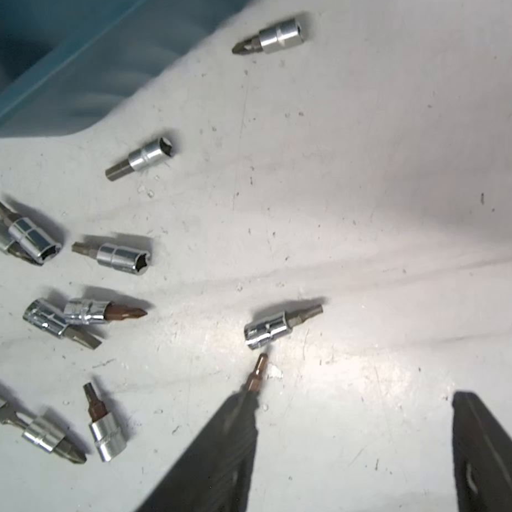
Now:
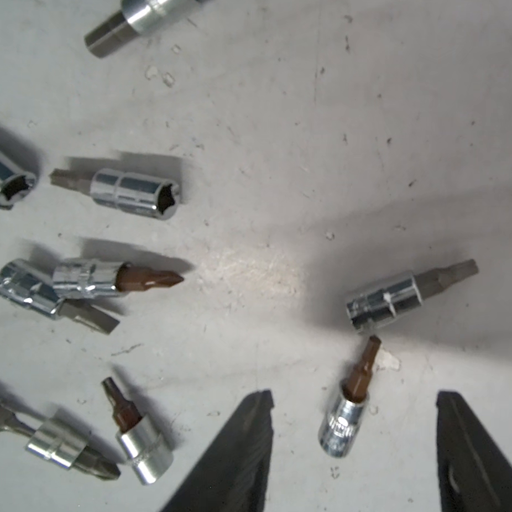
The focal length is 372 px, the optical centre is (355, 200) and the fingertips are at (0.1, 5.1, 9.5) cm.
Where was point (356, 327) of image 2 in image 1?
[250, 347]
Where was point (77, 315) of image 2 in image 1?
[75, 336]
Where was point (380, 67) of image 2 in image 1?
[269, 193]
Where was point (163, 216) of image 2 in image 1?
[138, 273]
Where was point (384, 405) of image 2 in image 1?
[272, 403]
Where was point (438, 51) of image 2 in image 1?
[299, 187]
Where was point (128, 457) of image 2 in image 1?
[94, 442]
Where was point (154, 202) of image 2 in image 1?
[134, 264]
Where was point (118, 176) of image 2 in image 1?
[114, 248]
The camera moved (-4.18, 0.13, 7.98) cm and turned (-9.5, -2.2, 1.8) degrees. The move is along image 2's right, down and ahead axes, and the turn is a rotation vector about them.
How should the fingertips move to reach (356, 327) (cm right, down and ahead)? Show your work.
Match in image 1: (250, 347)
Lens distortion: small
With the camera's turn undone = (250, 347) rotated by (9.5, 2.2, -1.8) degrees = (273, 281)
Parallax in x = 273 - 356 = -83 px
Pixels from centre = 273 - 355 = -82 px
Depth = (focal length * move right - pixels from centre * move ahead) / parallax = (372 * (-4.18) - (-82) * 7.98) / (-83) = (-1554.96 - (-654.36)) / (-83) = -900.6 / (-83) = 10.9 cm
Right of the camera: about 0.0 cm
Down from the camera: about 3.4 cm
Offset = (right, down, depth) - fingertips = (0.0, 3.4, 10.9) - (0.1, 5.1, 9.5) = (-0.1, -1.7, 1.4) cm
Between the fingers? no
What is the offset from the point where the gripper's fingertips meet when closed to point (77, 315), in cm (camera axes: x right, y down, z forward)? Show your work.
Match in image 1: (75, 336)
Lens distortion: small, but non-square pixels can throw off triangulation
Estimated depth: about 11.9 cm
Right of the camera: about -8.9 cm
Down from the camera: about 3.4 cm
Offset = (right, down, depth) - fingertips = (-8.9, 3.4, 11.9) - (0.1, 5.1, 9.5) = (-9.0, -1.7, 2.4) cm
Between the fingers? no
